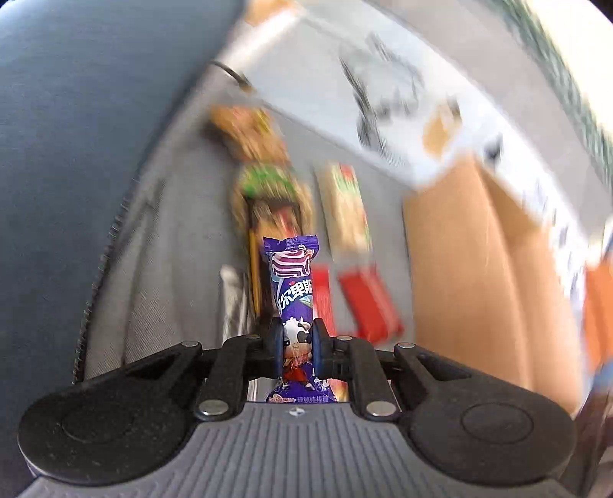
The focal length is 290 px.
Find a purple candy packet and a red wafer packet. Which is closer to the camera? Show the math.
Purple candy packet: pixel (288, 256), depth ≈ 14.3 cm
Red wafer packet: pixel (375, 313), depth ≈ 27.2 cm
Comparison: 14.3 < 27.2
Closer: purple candy packet
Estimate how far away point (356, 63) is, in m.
0.41
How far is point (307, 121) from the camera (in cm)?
36.5
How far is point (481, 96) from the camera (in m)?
0.43
